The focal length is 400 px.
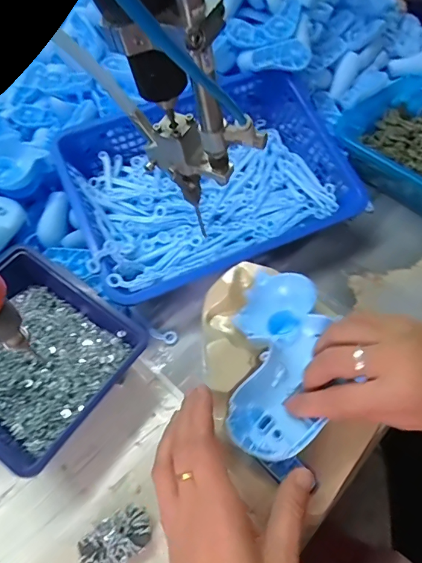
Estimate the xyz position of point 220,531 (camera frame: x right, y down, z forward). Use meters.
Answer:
(0.006, 0.139, 0.224)

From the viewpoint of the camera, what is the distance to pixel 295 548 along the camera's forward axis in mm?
236

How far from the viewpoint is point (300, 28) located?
490mm

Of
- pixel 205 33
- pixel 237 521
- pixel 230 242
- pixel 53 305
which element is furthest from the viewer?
pixel 230 242

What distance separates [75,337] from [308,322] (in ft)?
0.711

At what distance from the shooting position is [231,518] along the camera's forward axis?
0.740 ft

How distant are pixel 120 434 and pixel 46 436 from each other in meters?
0.062

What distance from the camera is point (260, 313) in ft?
1.198

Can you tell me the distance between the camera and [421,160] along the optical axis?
506 mm

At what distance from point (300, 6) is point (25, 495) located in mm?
597

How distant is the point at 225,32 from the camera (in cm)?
47.5

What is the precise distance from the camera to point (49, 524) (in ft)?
1.046

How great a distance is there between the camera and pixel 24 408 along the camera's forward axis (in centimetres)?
35.0

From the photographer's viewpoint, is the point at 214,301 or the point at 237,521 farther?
the point at 214,301

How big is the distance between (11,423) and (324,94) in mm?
518

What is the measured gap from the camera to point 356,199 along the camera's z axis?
1.401ft

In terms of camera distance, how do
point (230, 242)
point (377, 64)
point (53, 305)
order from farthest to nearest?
1. point (377, 64)
2. point (230, 242)
3. point (53, 305)

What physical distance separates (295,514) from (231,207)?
0.319 meters

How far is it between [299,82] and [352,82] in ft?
0.302

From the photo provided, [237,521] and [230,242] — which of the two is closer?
[237,521]

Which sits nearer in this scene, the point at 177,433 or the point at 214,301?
the point at 177,433

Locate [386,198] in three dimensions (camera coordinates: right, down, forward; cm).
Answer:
(21.6, -10.3, 49.3)

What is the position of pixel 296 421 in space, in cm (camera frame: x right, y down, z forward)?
(6.3, 10.2, 29.2)
